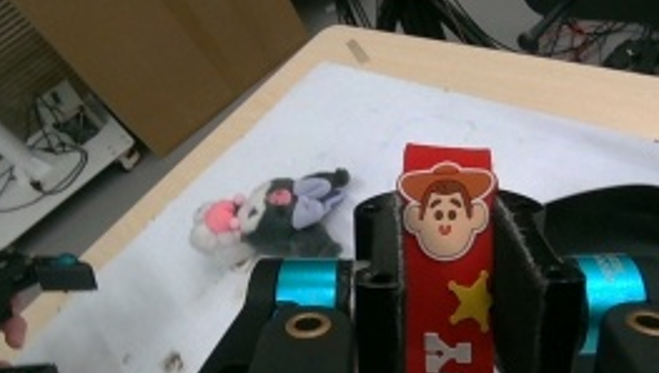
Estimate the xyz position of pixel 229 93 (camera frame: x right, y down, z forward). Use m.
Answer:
(-0.350, -0.329, 2.019)

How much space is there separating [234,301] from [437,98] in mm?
256

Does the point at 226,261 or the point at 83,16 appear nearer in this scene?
the point at 226,261

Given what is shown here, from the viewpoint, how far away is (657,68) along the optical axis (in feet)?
4.040

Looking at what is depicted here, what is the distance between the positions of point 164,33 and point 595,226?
5.630 ft

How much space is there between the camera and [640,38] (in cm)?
131.3

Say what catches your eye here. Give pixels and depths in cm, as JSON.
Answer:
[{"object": "red Woody strap", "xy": [452, 331], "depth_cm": 8.4}]

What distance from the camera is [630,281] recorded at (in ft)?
0.239

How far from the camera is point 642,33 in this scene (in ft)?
4.338

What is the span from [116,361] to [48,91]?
2.075 metres

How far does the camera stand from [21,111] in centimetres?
240.4

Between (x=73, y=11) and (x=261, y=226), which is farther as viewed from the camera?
(x=73, y=11)

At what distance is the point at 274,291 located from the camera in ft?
0.274

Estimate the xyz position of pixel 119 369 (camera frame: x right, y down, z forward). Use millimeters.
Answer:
(-171, 150, 457)

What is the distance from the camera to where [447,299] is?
8.4cm

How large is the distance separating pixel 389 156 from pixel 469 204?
15.85 inches

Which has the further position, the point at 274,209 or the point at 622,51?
the point at 622,51

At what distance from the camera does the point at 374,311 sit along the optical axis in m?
0.074
